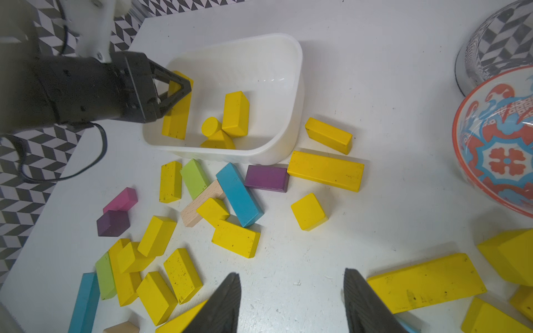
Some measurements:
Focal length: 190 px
[request] In the frame, is the purple brick near column 269, row 178 to the right or to the left of the short yellow brick near column 182, row 273?
[reply] right
[request] If the robot picked up the small yellow block near column 156, row 296, which horizontal direction would it need to carry it to reach the purple brick near column 269, row 178?
[reply] right
[request] Please say whether the short yellow brick near column 182, row 273 is narrow enough for gripper fingers that open to 0.09m. (yes/no)
[reply] yes
